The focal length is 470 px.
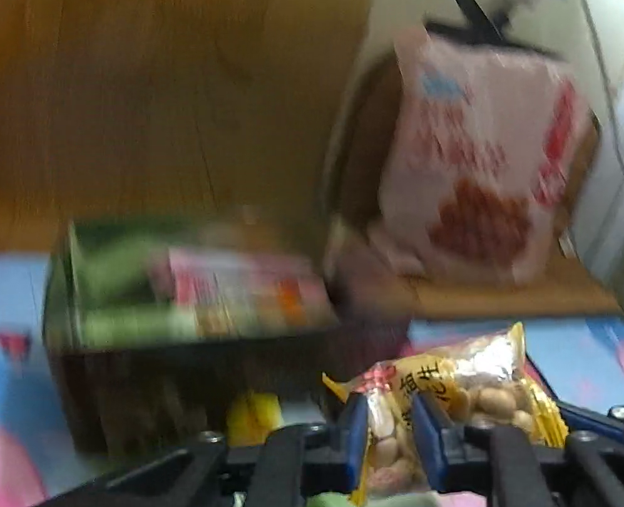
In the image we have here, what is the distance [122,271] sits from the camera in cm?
28.9

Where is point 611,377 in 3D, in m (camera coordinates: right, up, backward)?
(0.275, -0.113, -0.356)

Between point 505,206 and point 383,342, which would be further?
point 505,206

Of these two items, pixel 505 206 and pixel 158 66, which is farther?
pixel 505 206

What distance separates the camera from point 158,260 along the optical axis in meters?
0.301

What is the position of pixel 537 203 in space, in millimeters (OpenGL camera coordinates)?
(222, 54, -425)

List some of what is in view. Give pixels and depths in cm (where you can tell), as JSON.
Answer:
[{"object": "dark rectangular tin box", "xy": [186, 341], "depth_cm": 20.3}, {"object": "yellow-and-clear peanut packet", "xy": [449, 404]}]

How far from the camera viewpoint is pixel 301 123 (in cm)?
43.4

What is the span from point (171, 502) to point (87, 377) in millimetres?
150

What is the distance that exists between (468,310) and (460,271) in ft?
0.183

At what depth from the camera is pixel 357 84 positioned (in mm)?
435

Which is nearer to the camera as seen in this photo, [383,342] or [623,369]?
[383,342]

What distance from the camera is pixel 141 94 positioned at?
1.220 feet

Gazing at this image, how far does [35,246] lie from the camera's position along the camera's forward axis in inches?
15.13

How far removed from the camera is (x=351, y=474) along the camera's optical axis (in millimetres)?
89

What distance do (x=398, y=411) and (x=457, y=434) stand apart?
0.039 metres

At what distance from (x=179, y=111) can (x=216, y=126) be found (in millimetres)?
39

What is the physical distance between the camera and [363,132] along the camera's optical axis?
1.493 ft
